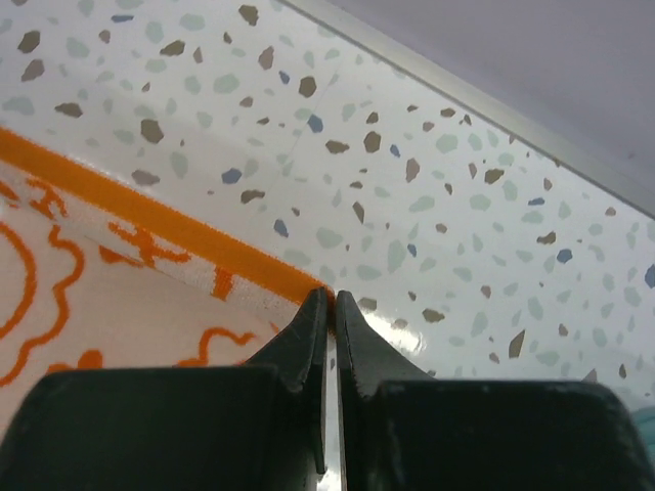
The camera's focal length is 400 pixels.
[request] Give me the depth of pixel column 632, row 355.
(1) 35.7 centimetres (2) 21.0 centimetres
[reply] 1
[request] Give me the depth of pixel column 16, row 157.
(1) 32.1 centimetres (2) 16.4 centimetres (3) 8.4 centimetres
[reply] 2
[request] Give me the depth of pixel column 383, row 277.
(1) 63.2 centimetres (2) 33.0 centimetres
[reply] 2
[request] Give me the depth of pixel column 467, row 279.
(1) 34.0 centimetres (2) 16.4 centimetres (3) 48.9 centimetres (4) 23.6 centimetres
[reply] 1
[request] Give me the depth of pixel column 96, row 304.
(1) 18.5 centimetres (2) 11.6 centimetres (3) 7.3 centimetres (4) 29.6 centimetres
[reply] 4
